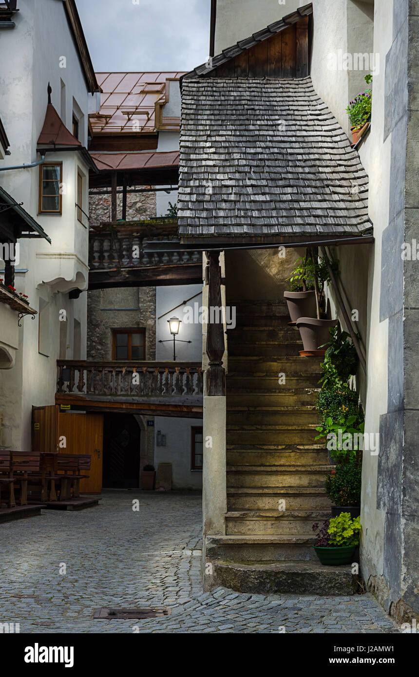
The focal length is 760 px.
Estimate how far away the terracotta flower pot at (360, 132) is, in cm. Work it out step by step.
Edges: (369, 121), (351, 144)
Actual span ≈ 31.0 cm
Span in the image = √((369 − 351)² + (144 − 121)²) = 29 px
Distance = focal length × actual span ÷ span in the image = 760 × 31.0 ÷ 29 = 812.4 cm
